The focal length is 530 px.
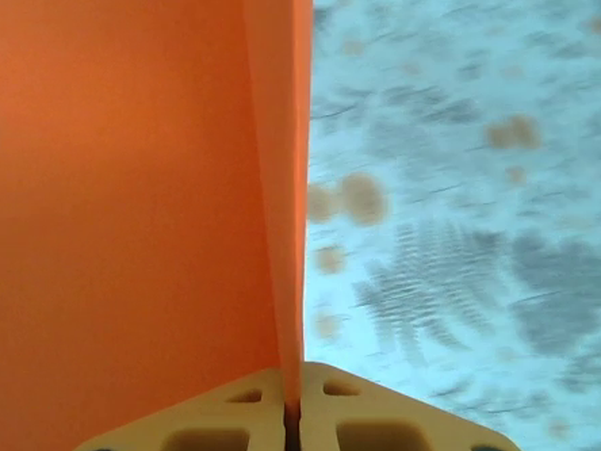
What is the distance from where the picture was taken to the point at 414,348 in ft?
1.202

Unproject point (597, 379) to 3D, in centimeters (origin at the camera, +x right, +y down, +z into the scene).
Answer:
(24.2, 12.5, 44.8)

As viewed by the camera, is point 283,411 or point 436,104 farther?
point 436,104

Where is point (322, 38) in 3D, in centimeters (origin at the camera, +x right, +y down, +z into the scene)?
(1.7, -14.6, 41.0)

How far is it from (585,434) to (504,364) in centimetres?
9.2

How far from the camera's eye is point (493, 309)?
0.413 m

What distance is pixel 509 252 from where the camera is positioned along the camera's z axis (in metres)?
0.442

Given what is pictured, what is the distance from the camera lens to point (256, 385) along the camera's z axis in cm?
8.4

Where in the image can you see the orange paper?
(60, 138)

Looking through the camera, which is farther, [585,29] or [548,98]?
[585,29]

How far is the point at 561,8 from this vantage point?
61.5cm

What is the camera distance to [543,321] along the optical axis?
437mm

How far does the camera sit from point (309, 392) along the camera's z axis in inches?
3.17

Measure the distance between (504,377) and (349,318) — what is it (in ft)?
0.448

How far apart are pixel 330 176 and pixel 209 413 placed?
12.11 inches

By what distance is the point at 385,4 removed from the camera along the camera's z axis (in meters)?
0.459

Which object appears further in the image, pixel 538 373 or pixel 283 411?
pixel 538 373

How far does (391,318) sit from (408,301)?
2.0cm
